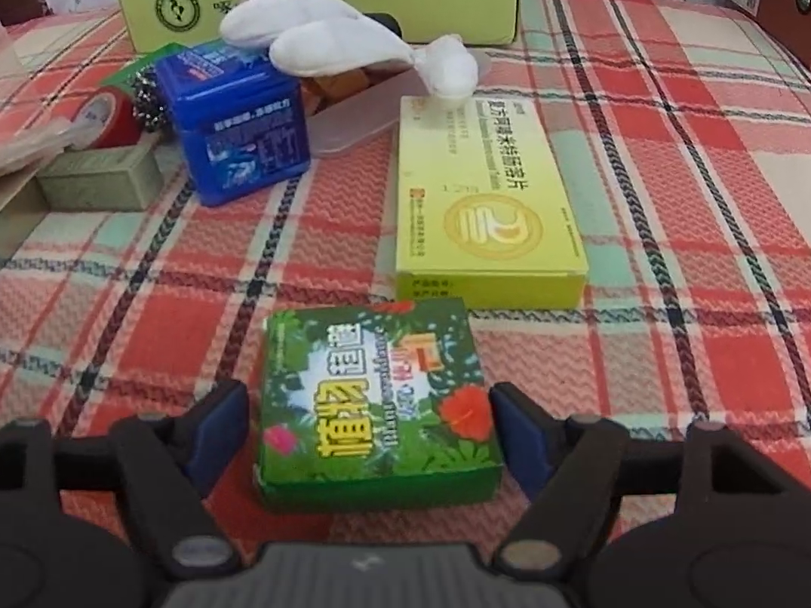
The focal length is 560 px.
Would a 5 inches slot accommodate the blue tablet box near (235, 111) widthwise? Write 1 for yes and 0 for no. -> 1
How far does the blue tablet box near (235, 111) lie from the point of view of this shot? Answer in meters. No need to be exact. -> 0.22 meters
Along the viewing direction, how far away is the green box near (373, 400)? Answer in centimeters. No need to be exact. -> 15 centimeters
